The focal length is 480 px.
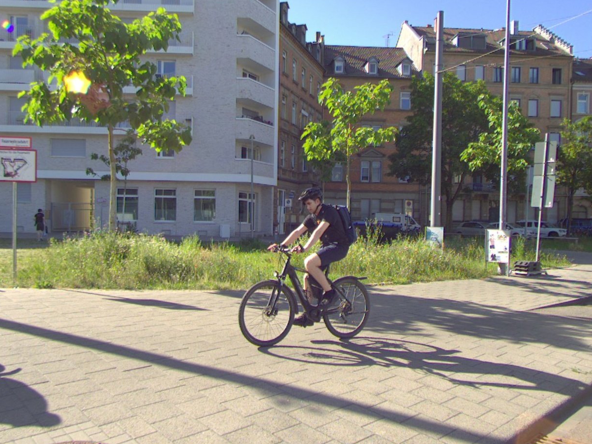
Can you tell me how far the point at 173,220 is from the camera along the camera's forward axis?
3408 cm

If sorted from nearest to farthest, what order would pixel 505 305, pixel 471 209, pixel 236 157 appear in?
pixel 505 305
pixel 236 157
pixel 471 209

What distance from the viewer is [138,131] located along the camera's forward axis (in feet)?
37.4

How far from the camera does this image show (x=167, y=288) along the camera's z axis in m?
8.69

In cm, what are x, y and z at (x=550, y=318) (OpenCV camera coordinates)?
(392, 144, 783)

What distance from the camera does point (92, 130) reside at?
32.2 metres

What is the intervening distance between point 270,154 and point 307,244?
32.4 m

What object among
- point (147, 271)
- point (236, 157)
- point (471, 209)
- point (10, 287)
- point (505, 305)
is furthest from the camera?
point (471, 209)

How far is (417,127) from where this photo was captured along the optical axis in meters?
33.7

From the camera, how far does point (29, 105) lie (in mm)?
9555

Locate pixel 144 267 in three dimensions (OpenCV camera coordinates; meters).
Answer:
(-3.07, 0.89, 9.56)

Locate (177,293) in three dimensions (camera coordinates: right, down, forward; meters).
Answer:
(-1.99, 1.16, 7.97)

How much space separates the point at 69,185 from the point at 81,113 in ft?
104

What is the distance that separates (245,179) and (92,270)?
24611 mm

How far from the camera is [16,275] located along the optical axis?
8.70 metres

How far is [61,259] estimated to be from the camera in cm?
1031

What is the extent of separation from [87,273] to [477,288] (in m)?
8.09

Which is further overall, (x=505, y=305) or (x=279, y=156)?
(x=279, y=156)

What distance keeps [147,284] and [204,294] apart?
151 centimetres

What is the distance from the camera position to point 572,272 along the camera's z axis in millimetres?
14958

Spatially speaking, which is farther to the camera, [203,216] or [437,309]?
[203,216]

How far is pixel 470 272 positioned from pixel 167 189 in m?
25.4

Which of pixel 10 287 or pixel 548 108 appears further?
pixel 548 108
